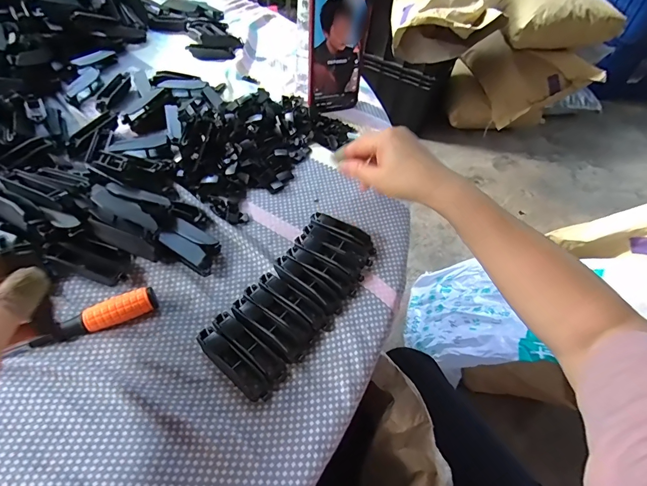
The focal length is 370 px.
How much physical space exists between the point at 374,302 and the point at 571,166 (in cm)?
201.7

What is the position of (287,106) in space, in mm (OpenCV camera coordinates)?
(-50, -189, 517)

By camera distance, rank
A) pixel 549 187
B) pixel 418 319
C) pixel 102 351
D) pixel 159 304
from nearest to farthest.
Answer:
pixel 102 351
pixel 159 304
pixel 418 319
pixel 549 187

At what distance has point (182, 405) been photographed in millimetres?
282

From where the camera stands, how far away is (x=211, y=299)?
0.34m

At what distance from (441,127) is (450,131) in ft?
0.20

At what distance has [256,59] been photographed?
2.059ft

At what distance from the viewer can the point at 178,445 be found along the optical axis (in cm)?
26.8

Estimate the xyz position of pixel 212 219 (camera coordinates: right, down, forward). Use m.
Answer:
(-0.117, -0.025, 0.391)

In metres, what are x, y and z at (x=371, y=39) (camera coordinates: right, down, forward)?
(0.219, -0.934, 1.717)

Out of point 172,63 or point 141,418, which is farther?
point 172,63

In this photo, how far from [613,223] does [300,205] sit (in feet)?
3.04

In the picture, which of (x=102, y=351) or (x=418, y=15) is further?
(x=418, y=15)

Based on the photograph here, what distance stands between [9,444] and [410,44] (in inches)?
65.99

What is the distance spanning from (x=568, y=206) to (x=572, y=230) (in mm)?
778

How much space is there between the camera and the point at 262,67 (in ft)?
2.00

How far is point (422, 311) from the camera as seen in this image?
1.19m

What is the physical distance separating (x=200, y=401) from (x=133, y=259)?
0.504 ft

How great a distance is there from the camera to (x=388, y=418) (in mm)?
526

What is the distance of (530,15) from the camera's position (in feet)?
5.14

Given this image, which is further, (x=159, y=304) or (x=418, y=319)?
(x=418, y=319)

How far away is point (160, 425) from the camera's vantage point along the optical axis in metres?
0.27

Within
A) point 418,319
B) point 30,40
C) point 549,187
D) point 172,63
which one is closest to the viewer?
point 30,40
